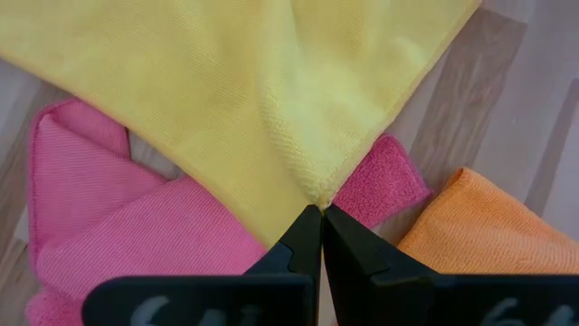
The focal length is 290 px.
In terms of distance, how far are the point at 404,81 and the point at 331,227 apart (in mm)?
146

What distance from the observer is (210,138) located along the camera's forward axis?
0.662ft

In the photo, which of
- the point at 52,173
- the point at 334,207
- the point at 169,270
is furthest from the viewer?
the point at 52,173

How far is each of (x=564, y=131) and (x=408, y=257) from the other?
233mm

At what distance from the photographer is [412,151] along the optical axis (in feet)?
0.716

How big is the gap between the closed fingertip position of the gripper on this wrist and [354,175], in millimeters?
108

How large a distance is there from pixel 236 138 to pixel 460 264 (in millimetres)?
169

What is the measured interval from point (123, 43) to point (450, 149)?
10.08 inches

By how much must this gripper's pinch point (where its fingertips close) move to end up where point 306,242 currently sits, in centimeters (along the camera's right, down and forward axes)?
(-0.7, 0.0, -3.6)

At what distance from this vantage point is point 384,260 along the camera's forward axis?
64 mm

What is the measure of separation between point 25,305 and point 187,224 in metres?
0.157

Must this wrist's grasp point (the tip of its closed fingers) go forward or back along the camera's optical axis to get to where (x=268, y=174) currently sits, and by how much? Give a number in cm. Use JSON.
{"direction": "forward", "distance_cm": 8.0}

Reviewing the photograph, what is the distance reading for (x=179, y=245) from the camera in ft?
0.638

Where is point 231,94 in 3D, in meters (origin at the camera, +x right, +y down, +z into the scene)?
(-0.043, -0.050, 0.206)

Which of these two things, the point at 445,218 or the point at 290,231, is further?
the point at 445,218

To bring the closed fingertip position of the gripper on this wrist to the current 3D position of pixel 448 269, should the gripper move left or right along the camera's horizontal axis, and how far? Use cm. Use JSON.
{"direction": "right", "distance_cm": 9.2}

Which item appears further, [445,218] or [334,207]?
[445,218]

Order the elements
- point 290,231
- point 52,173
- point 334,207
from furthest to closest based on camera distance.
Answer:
point 52,173 > point 334,207 > point 290,231

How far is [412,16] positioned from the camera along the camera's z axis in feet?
0.688

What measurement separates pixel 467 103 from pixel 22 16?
13.35 inches

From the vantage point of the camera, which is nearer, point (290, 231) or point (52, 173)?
point (290, 231)

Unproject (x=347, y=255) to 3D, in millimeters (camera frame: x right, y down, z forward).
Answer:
(14, 22, 71)

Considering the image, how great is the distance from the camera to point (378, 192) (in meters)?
0.210

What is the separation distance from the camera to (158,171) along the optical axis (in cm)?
22.7

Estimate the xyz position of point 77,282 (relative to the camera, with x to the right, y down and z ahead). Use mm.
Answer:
(-146, 78, 196)

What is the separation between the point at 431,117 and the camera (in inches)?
8.61

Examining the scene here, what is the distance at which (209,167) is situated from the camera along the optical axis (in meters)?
0.197
